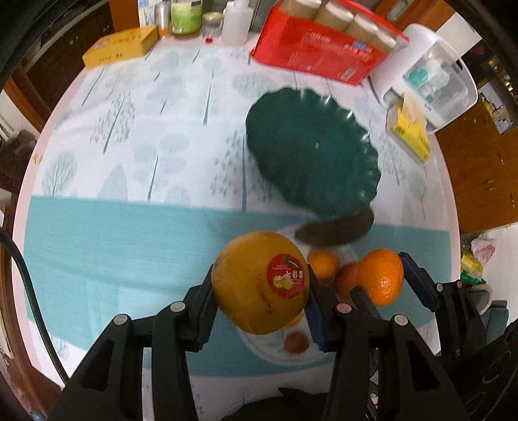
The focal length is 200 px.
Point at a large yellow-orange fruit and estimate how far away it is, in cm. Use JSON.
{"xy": [259, 274], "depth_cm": 8.2}
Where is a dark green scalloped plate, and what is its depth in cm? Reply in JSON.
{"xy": [308, 145], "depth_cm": 29.6}
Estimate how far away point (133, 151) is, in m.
0.24
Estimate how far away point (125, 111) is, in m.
0.25
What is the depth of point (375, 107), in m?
0.39
